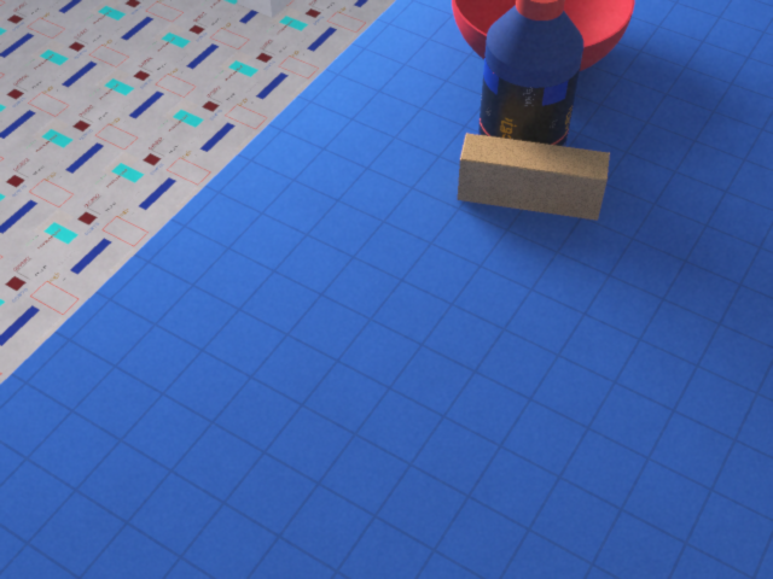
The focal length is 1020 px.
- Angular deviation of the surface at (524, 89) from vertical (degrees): 1°
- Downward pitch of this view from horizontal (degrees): 51°
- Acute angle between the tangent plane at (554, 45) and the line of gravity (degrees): 36°
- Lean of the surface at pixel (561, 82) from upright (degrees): 0°
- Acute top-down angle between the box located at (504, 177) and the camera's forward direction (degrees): 78°
